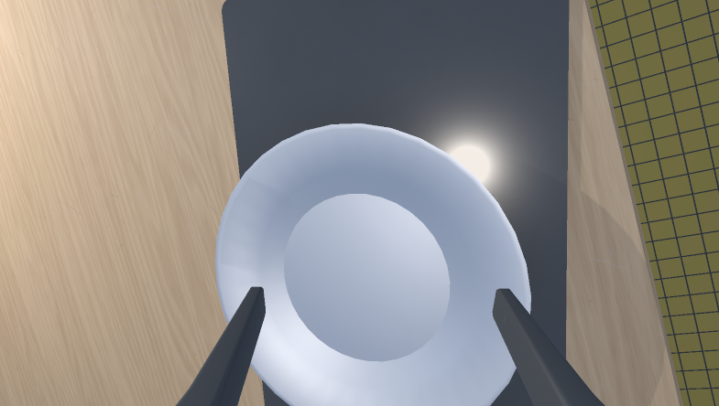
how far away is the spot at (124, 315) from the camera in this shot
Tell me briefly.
Roughly 34.1 cm from the viewpoint.
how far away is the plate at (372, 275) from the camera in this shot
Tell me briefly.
Roughly 24.9 cm from the viewpoint.
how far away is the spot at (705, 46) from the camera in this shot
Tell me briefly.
Roughly 86.9 cm from the viewpoint.
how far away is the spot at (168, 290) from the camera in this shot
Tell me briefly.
Roughly 31.8 cm from the viewpoint.
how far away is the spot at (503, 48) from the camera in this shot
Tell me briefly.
Roughly 20.8 cm from the viewpoint.
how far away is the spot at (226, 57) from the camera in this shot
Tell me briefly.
Roughly 26.2 cm from the viewpoint.
